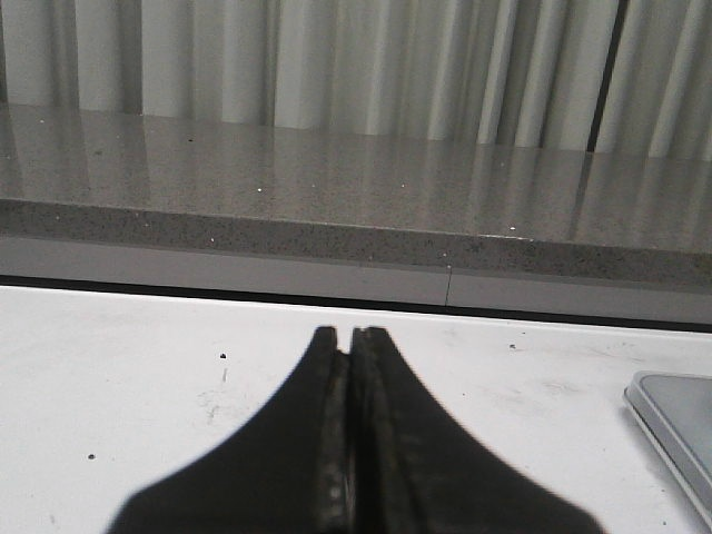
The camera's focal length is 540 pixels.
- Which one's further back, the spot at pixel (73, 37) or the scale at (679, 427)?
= spot at pixel (73, 37)
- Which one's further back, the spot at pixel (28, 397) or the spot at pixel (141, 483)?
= spot at pixel (28, 397)
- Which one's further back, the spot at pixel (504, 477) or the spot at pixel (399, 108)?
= spot at pixel (399, 108)
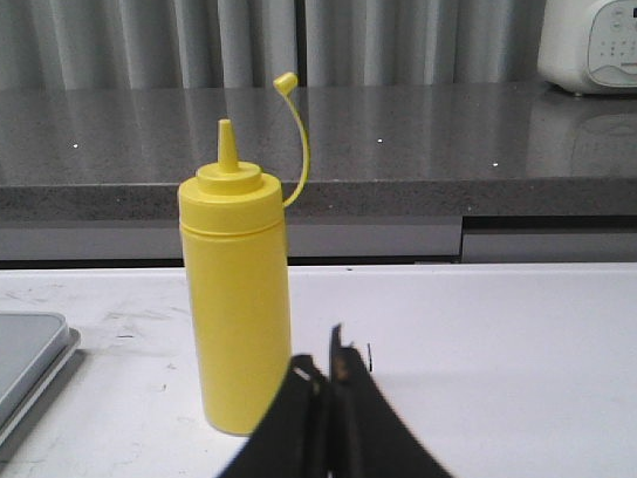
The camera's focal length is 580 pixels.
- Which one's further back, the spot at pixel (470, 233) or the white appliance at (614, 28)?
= white appliance at (614, 28)
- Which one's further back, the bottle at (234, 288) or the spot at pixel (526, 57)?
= spot at pixel (526, 57)
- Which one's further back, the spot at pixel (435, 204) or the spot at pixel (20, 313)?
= spot at pixel (435, 204)
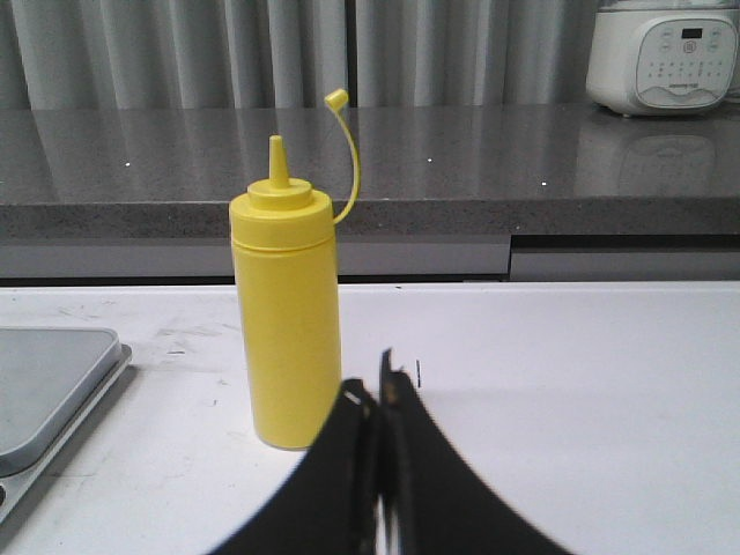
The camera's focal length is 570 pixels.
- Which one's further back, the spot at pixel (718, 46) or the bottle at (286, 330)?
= spot at pixel (718, 46)
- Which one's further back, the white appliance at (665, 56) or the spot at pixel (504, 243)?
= white appliance at (665, 56)
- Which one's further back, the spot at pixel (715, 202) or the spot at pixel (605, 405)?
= spot at pixel (715, 202)
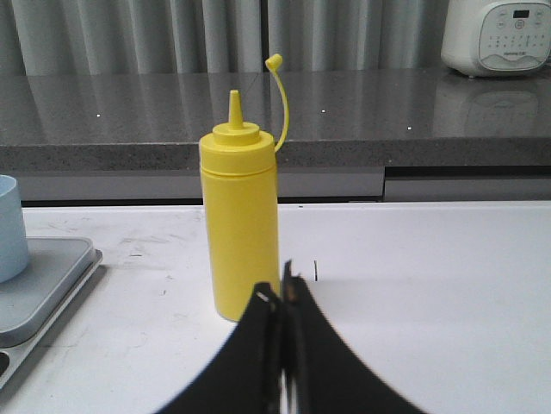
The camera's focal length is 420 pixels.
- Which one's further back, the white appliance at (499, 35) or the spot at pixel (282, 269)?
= white appliance at (499, 35)
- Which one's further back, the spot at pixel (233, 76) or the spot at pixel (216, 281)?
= spot at pixel (233, 76)
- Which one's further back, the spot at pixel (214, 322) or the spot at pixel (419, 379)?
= spot at pixel (214, 322)
